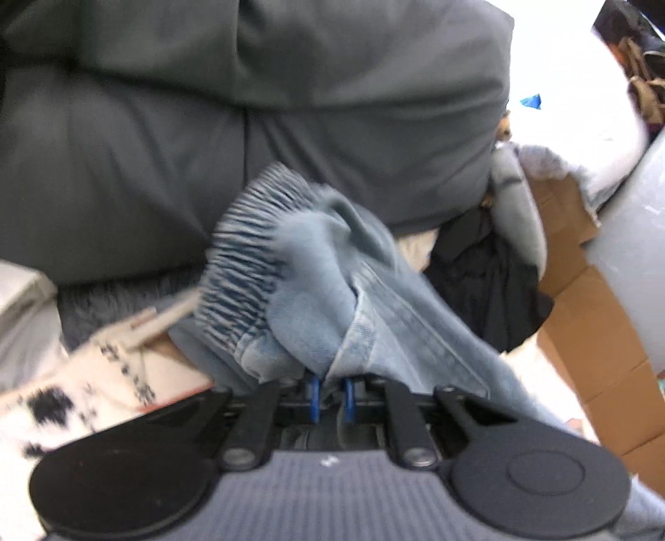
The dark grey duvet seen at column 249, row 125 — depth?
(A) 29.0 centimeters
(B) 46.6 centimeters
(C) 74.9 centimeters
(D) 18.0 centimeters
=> A
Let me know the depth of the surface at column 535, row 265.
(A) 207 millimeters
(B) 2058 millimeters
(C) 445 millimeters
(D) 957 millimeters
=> C
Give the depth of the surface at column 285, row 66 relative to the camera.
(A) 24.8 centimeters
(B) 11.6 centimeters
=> A
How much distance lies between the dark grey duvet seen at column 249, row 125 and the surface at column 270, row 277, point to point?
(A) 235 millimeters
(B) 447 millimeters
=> A
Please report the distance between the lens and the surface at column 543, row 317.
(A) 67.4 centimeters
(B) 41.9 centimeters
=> B
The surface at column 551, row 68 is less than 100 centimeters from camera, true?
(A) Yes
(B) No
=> A
